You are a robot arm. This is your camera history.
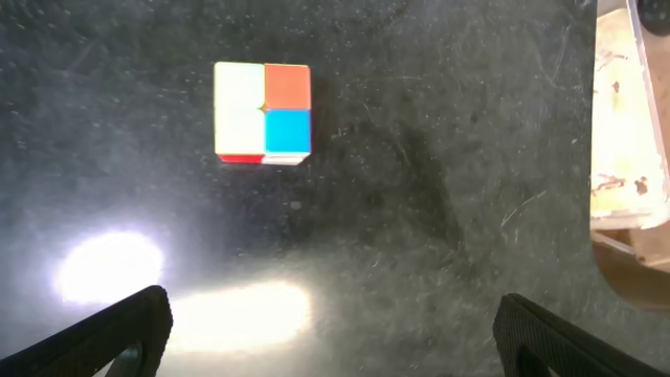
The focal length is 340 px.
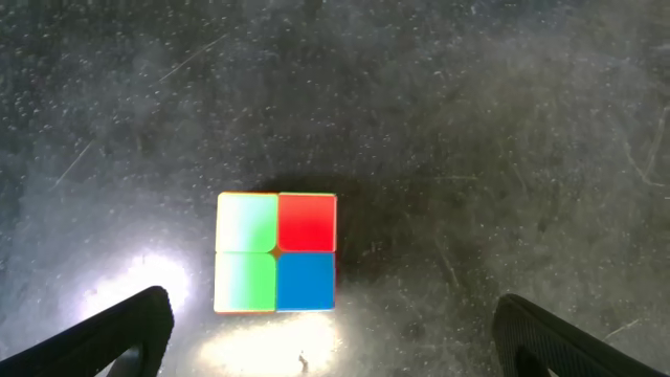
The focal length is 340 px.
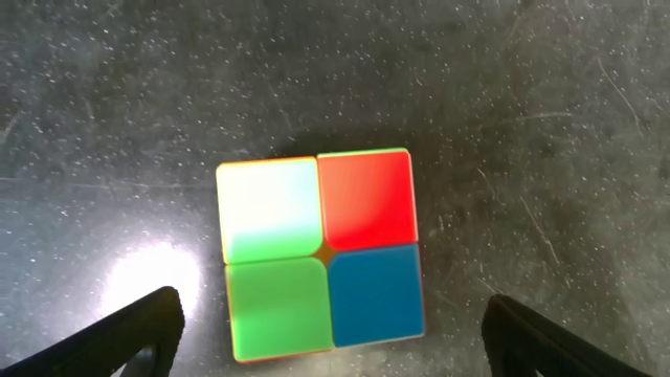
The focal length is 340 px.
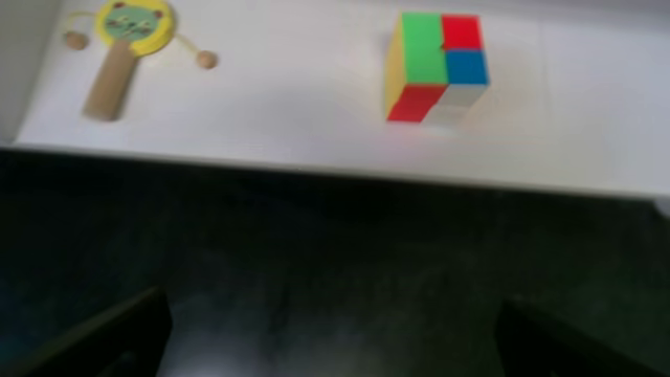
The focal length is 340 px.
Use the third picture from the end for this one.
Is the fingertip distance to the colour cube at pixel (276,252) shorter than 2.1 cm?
no
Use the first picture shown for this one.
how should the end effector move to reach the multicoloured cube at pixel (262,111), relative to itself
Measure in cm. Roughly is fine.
4 cm left; 2 cm up; 11 cm forward
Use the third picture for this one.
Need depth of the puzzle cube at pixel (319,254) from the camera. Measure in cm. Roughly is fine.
9 cm
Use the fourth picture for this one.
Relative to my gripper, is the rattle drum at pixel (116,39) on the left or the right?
left
